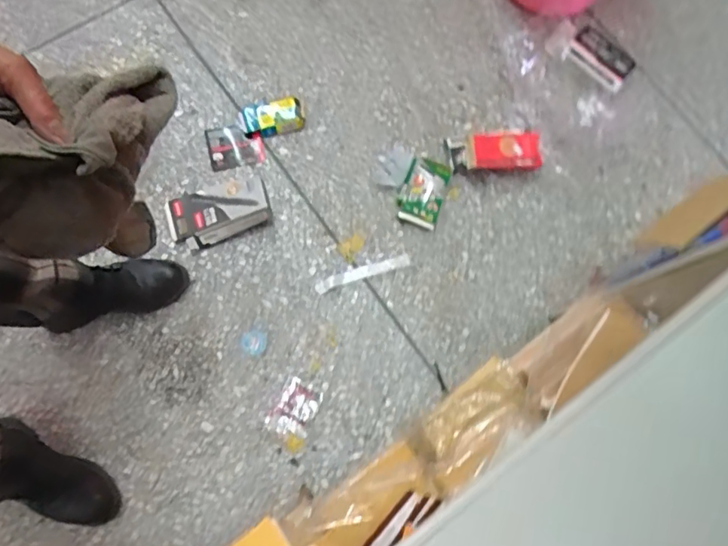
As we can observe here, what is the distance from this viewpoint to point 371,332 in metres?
1.039

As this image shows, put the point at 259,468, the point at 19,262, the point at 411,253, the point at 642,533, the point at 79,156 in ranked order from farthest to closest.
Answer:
the point at 411,253
the point at 259,468
the point at 19,262
the point at 642,533
the point at 79,156

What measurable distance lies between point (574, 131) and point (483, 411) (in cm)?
61.1

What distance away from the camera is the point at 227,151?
1.075 m

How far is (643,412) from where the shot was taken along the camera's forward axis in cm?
44.1

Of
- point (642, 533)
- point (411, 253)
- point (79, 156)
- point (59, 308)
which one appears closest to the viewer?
point (79, 156)

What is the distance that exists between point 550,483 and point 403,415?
540 millimetres

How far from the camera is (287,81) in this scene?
1.152 m

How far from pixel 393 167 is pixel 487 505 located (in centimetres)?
76.9

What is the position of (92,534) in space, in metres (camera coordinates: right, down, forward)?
(-0.454, 0.437, 0.918)

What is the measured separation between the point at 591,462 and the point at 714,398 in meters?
0.107

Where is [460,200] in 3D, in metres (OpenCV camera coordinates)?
(0.196, -0.146, 1.111)

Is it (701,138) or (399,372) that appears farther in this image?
(701,138)

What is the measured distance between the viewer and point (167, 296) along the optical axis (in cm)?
98.7

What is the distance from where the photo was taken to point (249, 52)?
1.148 meters

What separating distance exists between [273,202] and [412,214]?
274 mm

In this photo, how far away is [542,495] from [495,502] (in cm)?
4.3

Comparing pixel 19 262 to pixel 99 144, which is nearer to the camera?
pixel 99 144

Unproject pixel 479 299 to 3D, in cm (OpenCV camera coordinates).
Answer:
(22.6, 5.2, 107.3)

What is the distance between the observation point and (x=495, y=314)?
106.7 centimetres

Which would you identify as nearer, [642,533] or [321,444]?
[642,533]

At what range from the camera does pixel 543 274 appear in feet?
3.554

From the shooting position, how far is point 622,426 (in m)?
0.448
